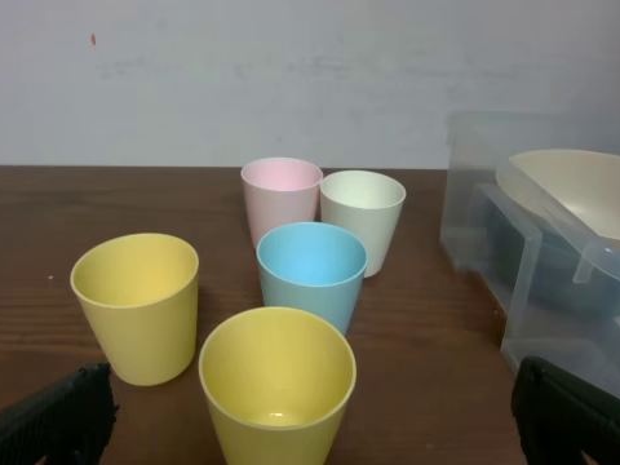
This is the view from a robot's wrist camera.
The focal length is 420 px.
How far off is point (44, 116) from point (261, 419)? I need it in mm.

501 mm

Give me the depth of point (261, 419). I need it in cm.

26.3 cm

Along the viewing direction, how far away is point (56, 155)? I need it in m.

0.571 m

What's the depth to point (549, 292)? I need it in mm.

285 mm

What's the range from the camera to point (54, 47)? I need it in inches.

19.7 in

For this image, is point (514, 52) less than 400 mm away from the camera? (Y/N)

N

